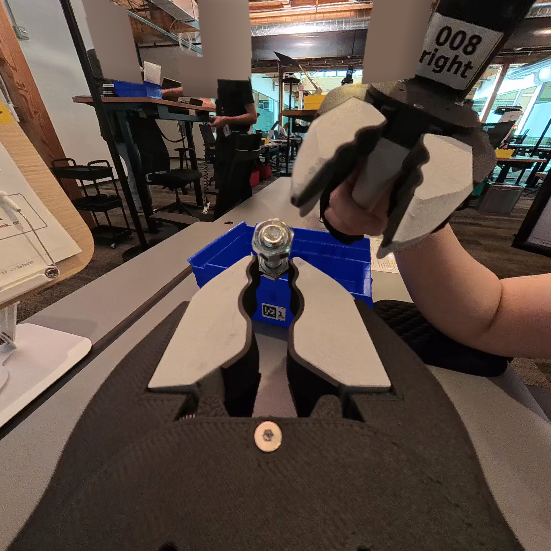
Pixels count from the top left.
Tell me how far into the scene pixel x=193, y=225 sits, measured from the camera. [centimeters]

About 79.7 centimeters.

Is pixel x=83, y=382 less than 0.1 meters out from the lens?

No.

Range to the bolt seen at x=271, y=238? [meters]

About 0.098 meters.

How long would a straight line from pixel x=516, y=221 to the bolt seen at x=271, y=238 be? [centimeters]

About 449.2 centimeters.

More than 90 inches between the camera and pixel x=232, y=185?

No.

